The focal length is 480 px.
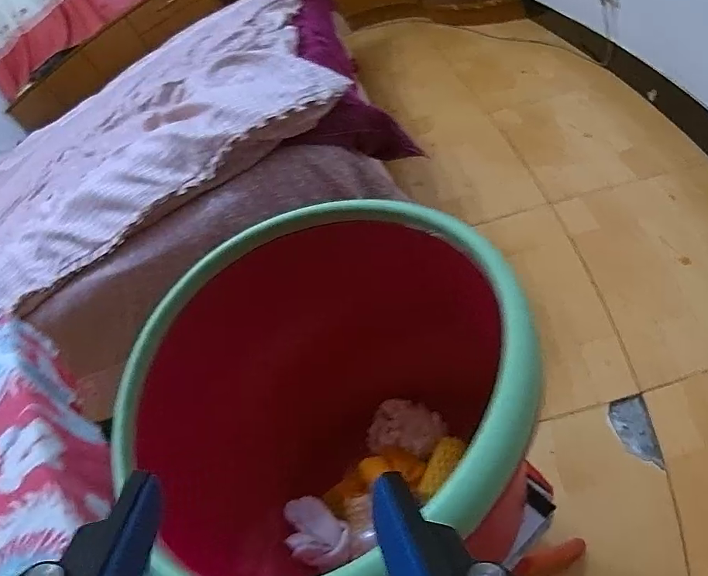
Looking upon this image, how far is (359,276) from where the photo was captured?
0.33 metres

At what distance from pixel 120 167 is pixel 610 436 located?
854 millimetres

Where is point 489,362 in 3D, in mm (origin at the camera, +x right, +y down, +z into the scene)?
(93, 48, 315)

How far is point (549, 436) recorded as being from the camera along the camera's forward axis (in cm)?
67.4

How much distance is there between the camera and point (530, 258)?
93.3 cm

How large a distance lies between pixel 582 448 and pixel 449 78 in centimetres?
140.9

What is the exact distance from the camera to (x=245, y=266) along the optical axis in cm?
32.1

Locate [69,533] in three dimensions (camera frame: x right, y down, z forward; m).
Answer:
(-0.138, 0.119, 0.182)

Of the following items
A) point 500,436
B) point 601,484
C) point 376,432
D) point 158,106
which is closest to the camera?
point 500,436

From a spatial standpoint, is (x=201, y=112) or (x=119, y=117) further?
(x=119, y=117)

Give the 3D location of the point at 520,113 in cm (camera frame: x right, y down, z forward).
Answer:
(51.2, -52.8, 131.6)

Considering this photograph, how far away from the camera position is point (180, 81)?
0.94 m

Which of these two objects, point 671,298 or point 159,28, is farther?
point 159,28

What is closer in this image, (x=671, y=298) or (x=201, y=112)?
(x=201, y=112)

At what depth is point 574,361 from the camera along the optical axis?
0.75 meters

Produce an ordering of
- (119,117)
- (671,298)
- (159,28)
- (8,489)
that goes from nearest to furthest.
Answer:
(8,489) → (671,298) → (119,117) → (159,28)

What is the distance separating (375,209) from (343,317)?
98 mm

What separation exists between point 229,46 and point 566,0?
4.006 feet

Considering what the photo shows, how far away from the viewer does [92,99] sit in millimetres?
1834

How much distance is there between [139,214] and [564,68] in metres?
1.47

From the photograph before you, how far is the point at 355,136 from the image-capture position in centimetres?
62.4

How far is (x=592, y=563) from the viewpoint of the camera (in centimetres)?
51.5

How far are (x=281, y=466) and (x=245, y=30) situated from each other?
40.05 inches
